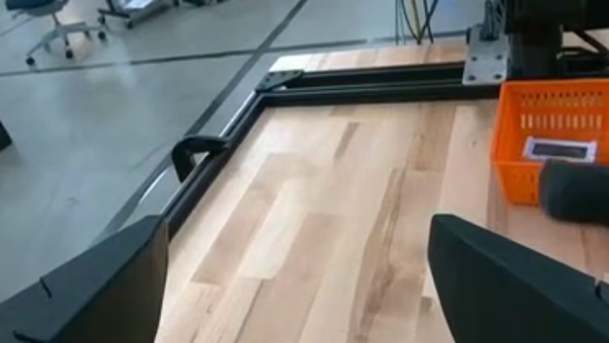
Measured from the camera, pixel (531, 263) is 0.09 m away.
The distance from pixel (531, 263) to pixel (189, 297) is 0.45 m.
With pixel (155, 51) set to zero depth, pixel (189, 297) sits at -3.48 m.
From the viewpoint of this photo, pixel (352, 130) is 0.69 m away.
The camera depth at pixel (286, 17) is 3.95 m.
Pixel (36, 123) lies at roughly 3.34 m from the camera.
